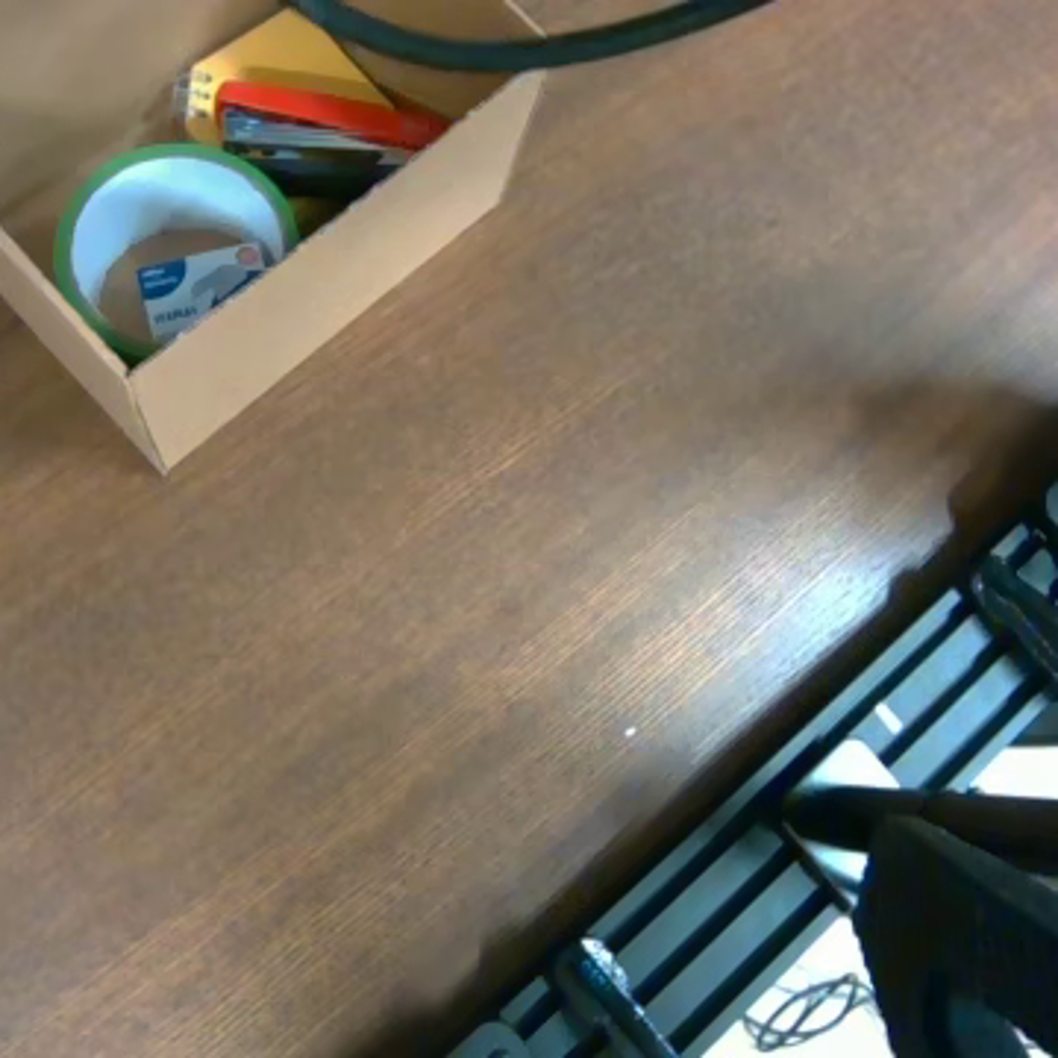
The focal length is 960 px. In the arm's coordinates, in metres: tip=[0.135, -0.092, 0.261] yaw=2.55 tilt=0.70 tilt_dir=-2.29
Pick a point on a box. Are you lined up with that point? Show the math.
Box: at (16, 86)
Where the gripper would land if lowered vertically: (323, 790)
Gap right in the image: about -0.122 m
Gap up in the image: about 0.251 m
Image right, in the arm's axes = (cos(yaw), sin(yaw)) = (cos(2.55), sin(2.55)) = (-0.830, 0.558)
Image up, in the arm's axes = (-sin(yaw), cos(yaw)) = (-0.558, -0.830)
Move = gap right * image right + gap up * image up = -0.122 * (-0.830, 0.558) + 0.251 * (-0.558, -0.830) = (-0.039, -0.276) m
Target = tip + move = (0.135, -0.092) + (-0.039, -0.276) = (0.096, -0.368) m
Distance to move = sqrt((-0.039)^2 + (-0.276)^2) = 0.279 m
Lined up (within 0.02 m)? 0.279 >= 0.02, so no
